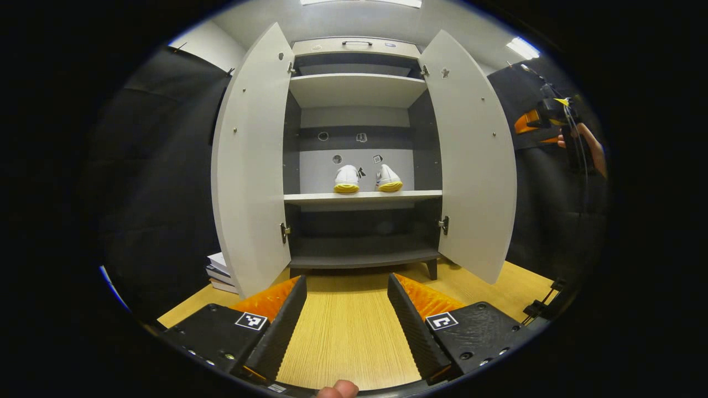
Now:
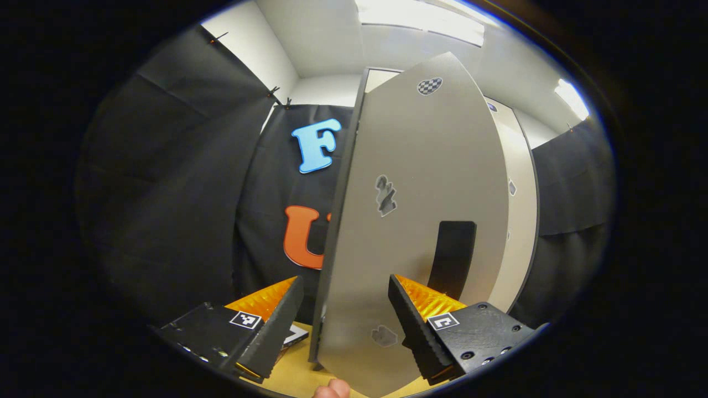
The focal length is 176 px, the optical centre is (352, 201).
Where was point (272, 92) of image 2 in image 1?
[229, 72]
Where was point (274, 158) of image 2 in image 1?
hidden
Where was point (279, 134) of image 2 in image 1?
hidden
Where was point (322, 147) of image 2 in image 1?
hidden
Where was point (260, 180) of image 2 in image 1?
hidden
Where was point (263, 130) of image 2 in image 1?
hidden
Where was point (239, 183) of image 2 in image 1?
hidden
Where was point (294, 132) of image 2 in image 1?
hidden
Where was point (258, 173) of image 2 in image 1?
hidden
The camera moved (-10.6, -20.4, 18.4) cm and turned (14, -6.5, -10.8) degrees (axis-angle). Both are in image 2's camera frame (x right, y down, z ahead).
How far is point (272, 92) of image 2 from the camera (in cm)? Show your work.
Same point in image 1: (229, 72)
Lens distortion: too large to triangulate
Depth by eye ~ 74.8 cm
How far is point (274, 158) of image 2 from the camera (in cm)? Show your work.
Same point in image 1: hidden, so can't triangulate
Depth by eye ~ 77.4 cm
